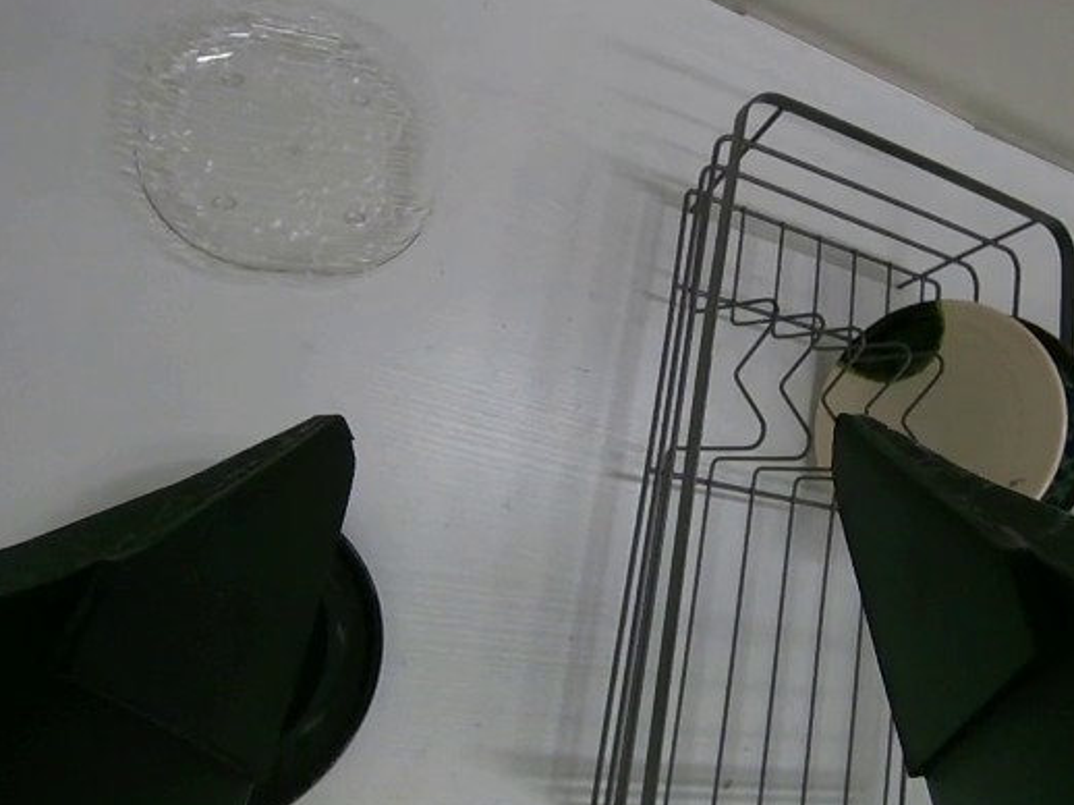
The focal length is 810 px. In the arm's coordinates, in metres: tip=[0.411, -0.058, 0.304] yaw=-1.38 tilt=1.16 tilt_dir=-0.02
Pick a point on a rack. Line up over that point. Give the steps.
Rack: at (747, 716)
Where the gripper would land: (358, 494)
Error right in the picture ≈ 0.227 m
Error up in the picture ≈ -0.125 m
Picture right, in the arm's axes = (cos(yaw), sin(yaw)) = (cos(-1.38), sin(-1.38)) = (0.190, -0.982)
Picture up, in the arm's axes = (-sin(yaw), cos(yaw)) = (0.982, 0.190)
Move = error right × picture right + error up × picture up = 0.227 × (0.190, -0.982) + (-0.125) × (0.982, 0.190) = (-0.080, -0.247) m
Goal = tip + move = (0.411, -0.058) + (-0.080, -0.247) = (0.331, -0.305) m
Distance to move = √((-0.080)² + (-0.247)²) = 0.260 m
Lined up before the move (within 0.02 m)? 0.260 ≥ 0.02, so no
